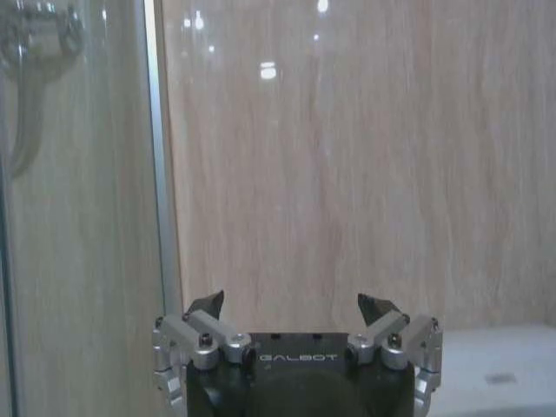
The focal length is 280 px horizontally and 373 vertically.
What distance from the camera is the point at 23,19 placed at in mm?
614

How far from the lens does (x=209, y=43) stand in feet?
2.289

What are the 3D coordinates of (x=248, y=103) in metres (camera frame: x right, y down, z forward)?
(-0.076, -0.198, 0.685)

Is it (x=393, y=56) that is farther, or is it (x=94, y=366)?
(x=393, y=56)

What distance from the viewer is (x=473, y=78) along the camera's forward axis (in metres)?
0.666

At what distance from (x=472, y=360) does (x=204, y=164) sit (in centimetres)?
61.9

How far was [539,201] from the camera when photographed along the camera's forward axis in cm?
66.8

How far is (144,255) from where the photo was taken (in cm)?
65.1

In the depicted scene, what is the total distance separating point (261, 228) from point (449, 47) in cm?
55.1

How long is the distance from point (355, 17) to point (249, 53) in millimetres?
262

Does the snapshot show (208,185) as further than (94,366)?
Yes

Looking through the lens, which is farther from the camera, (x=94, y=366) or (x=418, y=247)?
(x=418, y=247)

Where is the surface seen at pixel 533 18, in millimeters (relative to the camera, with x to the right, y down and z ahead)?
(593, -341, 663)

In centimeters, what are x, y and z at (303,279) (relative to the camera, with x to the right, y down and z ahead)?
(5.5, 11.9, 68.3)

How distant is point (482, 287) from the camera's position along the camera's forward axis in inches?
26.51

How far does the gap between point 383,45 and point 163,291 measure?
0.672m

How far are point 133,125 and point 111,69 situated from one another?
11.1 cm

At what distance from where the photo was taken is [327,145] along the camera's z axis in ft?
2.218

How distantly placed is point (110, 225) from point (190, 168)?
19.8cm

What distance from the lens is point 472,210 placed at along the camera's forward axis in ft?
2.203

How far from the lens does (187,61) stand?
0.701 metres
